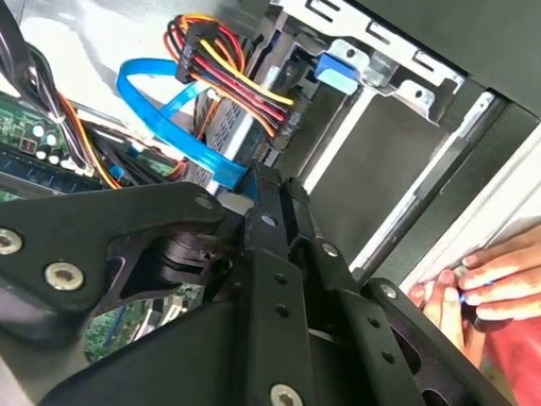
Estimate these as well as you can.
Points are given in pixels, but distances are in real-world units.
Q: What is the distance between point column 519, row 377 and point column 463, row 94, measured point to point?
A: 62.0 centimetres
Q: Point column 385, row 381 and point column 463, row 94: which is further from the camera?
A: point column 463, row 94
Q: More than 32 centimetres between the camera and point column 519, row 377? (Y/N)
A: Y
